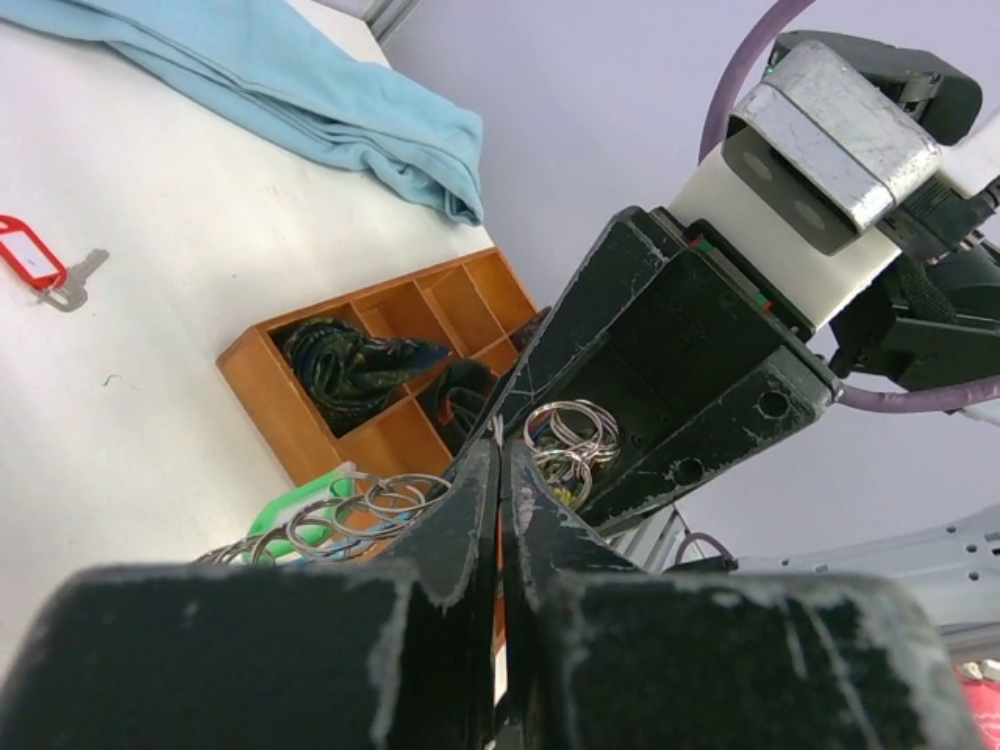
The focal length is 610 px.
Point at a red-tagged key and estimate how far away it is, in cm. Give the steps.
Location: (33, 261)
Endpoints: (13, 266), (41, 241)
Apparent size = √((41 − 13)² + (266 − 241)²) = 38 px
Actual size ≈ 2.1 cm
Distance from the camera = focal length × actual size / apparent size = 610 × 2.1 / 38 = 33.7 cm
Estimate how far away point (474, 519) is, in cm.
9.5
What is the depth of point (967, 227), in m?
0.137
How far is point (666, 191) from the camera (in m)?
0.716
